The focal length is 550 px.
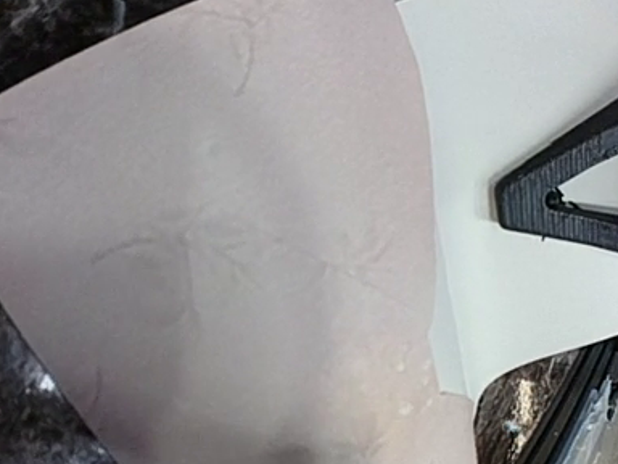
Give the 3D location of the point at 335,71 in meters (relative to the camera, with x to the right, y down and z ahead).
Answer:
(0.006, -0.035, 0.118)

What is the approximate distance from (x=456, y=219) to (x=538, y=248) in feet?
0.111

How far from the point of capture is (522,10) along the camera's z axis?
0.140m

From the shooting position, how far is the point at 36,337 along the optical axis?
71 millimetres

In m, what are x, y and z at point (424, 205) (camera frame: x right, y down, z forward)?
(0.031, -0.007, 0.147)

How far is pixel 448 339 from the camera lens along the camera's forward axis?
0.539 ft

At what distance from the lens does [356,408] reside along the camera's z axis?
12.7cm

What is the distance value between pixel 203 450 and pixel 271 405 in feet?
0.057

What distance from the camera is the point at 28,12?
0.067 metres

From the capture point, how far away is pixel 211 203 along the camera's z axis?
0.094 m

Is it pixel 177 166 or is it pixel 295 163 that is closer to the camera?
pixel 177 166

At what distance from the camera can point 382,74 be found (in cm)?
13.1

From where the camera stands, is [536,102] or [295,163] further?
[536,102]

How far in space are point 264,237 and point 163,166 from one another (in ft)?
0.083

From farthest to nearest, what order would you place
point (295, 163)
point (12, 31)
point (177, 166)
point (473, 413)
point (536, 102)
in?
point (473, 413)
point (536, 102)
point (295, 163)
point (177, 166)
point (12, 31)

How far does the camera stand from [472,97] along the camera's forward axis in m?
0.148

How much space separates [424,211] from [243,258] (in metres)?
0.065

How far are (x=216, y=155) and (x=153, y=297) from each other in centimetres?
2.7

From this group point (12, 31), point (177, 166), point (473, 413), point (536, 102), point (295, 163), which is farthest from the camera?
point (473, 413)

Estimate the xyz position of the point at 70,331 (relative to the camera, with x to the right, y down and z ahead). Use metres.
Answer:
(-0.035, 0.014, 0.075)

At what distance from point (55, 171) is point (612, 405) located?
0.525 meters

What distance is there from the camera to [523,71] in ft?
0.482

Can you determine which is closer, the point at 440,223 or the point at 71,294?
the point at 71,294
